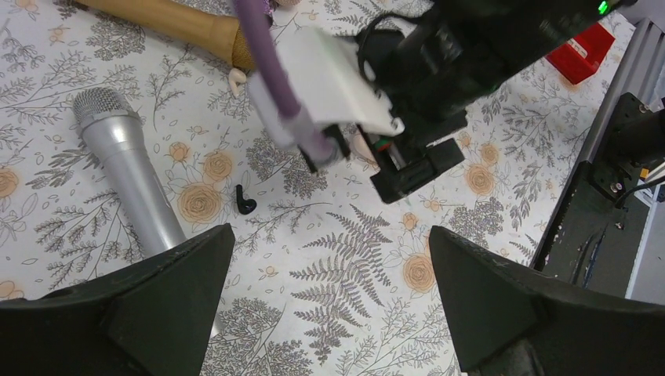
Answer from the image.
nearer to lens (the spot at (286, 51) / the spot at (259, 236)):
The spot at (286, 51)
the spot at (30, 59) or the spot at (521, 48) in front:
The spot at (521, 48)
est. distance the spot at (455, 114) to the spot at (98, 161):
30.9 cm
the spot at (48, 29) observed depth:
32.5 cm
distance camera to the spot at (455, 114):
22.5 cm
